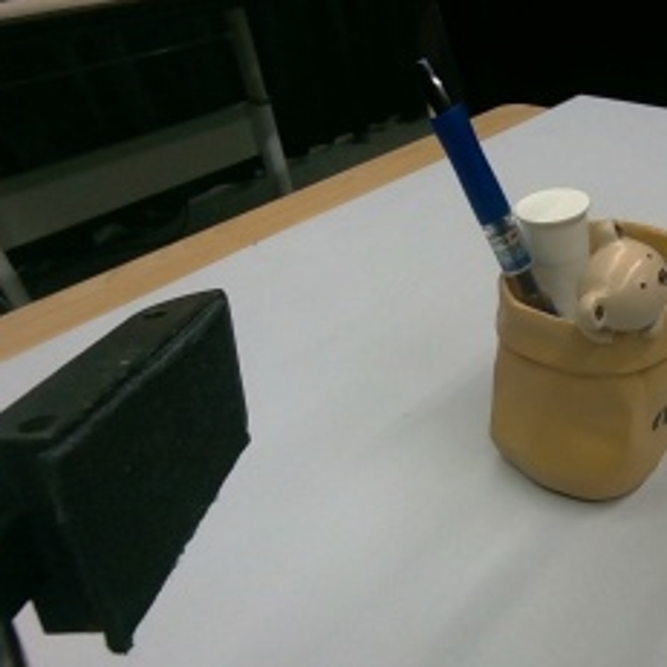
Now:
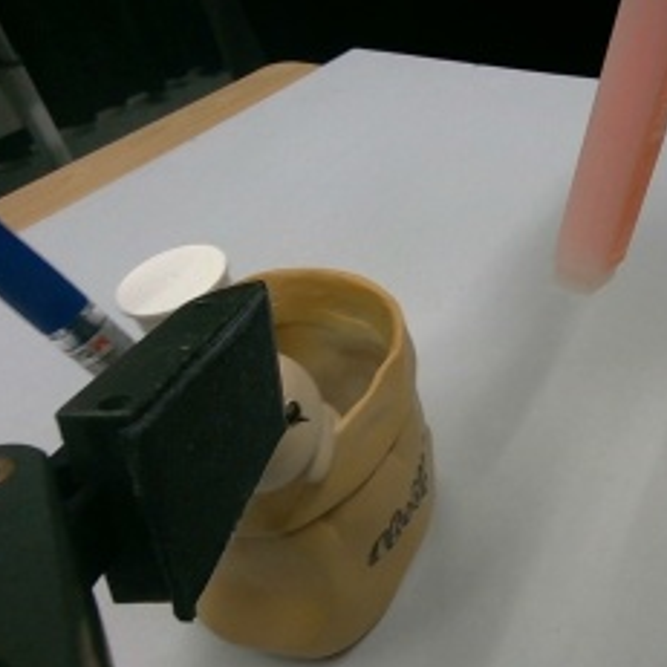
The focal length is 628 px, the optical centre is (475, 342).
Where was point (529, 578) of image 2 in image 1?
out of view
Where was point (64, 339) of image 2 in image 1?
[490, 231]
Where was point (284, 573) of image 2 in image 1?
[602, 412]
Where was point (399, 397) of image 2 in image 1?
out of view
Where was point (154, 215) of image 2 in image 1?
[430, 206]
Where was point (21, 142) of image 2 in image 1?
[251, 168]
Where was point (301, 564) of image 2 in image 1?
[617, 406]
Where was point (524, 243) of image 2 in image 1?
out of view
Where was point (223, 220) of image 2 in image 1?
hidden
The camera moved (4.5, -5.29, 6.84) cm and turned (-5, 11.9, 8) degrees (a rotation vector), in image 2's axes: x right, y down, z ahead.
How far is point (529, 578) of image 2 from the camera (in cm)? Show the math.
Match in image 1: out of view, so can't triangulate
Depth by eye: about 19.0 cm
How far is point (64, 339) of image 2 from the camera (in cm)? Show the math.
Match in image 1: (490, 231)
Lens distortion: small
Corrected for the turn = (490, 231) rotated by (5, -11.9, -8) degrees = (337, 179)
Shift in x = 337 - 64 = 273 px
Pixels from centre = 337 - 475 = -138 px
Depth = (focal length * move right - pixels from centre * move ahead) / shift = (628 * 4.5 - (-138) * 6.84) / 273 = (2826 - (-943.92)) / 273 = 3769.92 / 273 = 13.8 cm
